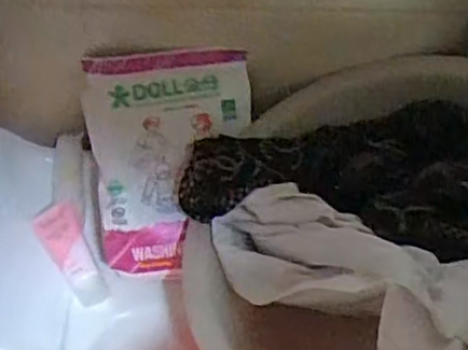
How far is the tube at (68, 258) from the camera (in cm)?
66.4
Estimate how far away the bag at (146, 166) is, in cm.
64.3
